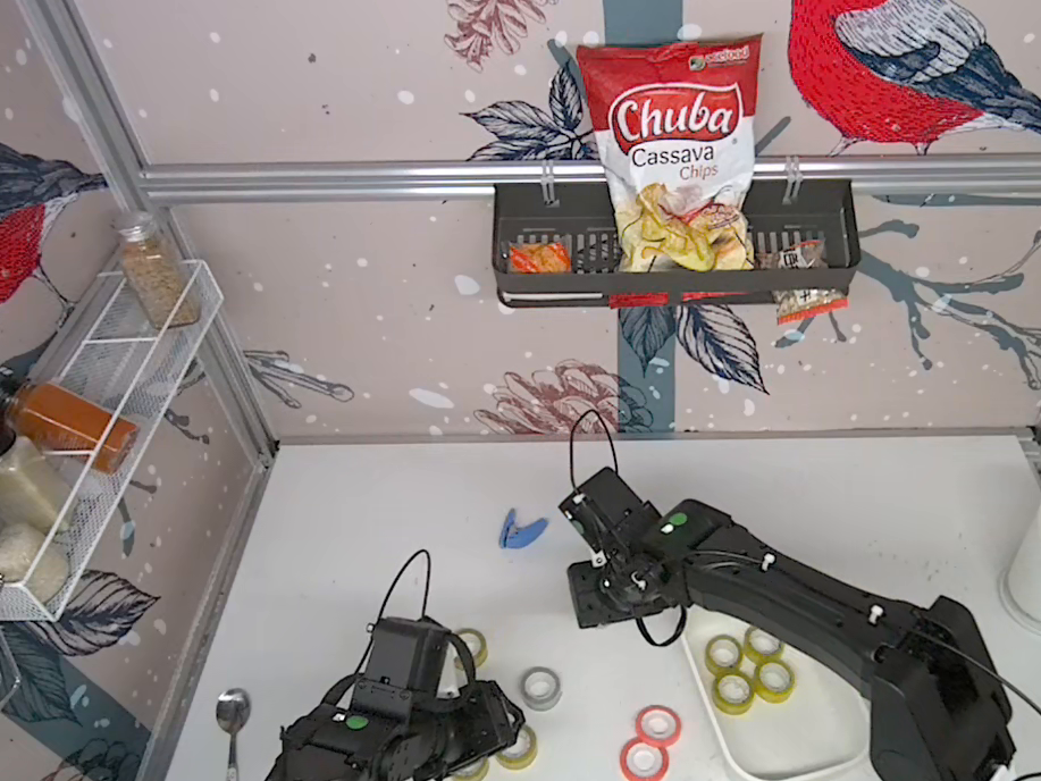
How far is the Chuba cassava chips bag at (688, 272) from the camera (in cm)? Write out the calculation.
True size ≈ 13.6 cm
Endpoints: (626, 273), (750, 271)
Size in the image = √((750 - 626)² + (273 - 271)²) = 124 px
Focal length ≈ 830 px
Distance from the camera = focal length × true size / size in the image = 830 × 13.6 / 124 = 91.0 cm
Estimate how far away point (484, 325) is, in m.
1.138
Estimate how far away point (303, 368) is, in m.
1.185
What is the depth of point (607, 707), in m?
0.952
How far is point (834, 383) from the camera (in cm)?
121.6
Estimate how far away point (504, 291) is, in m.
0.918
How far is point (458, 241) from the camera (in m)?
1.035
